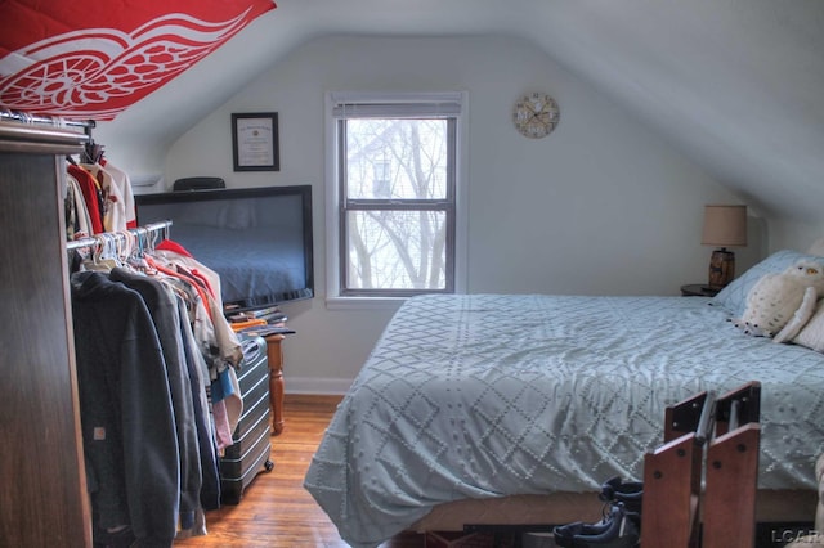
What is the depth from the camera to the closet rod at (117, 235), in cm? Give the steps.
Edge pixels: (66, 247), (172, 222)
Real size across the view ≈ 33.9 cm
Size in the image = √((172 − 66)² + (247 − 222)²) = 109 px
Focal length ≈ 700 px
Distance = focal length × real size / size in the image = 700 × 33.9 / 109 = 217.7 cm
